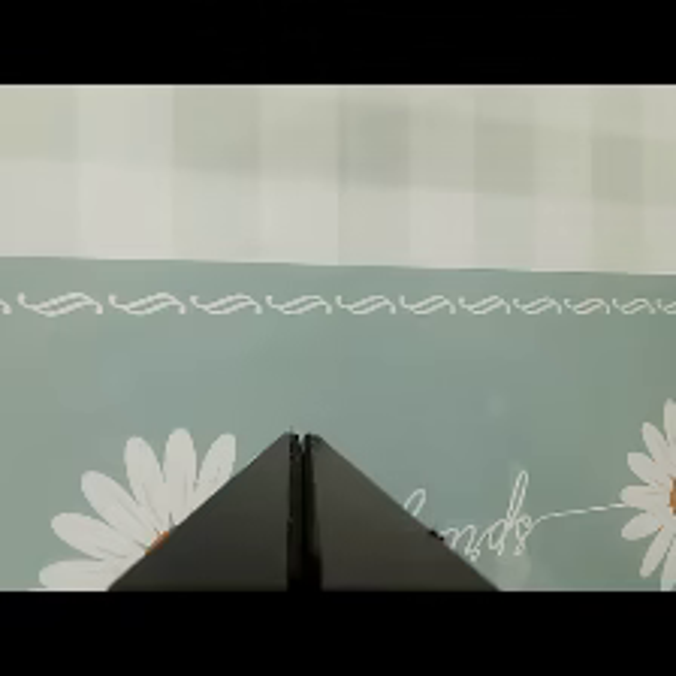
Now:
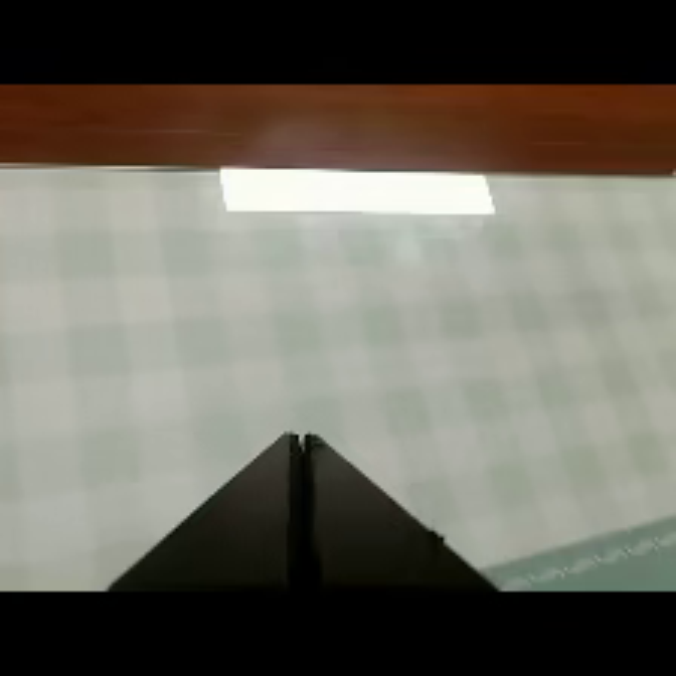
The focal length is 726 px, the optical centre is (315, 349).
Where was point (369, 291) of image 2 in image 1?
out of view
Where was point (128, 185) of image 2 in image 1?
out of view
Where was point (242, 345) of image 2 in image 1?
out of view
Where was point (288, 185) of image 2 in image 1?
out of view
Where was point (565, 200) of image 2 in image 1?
out of view
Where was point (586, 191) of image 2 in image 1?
out of view
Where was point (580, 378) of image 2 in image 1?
out of view
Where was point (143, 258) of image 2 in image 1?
out of view
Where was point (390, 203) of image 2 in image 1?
out of view
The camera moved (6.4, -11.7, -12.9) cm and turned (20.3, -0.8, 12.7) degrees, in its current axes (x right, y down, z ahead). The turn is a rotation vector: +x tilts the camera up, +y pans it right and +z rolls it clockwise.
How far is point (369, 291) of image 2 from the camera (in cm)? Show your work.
Match in image 1: out of view, so can't triangulate
Estimated depth ≈ 60.1 cm
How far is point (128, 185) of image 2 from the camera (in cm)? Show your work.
Match in image 1: out of view, so can't triangulate
Estimated depth ≈ 55.8 cm
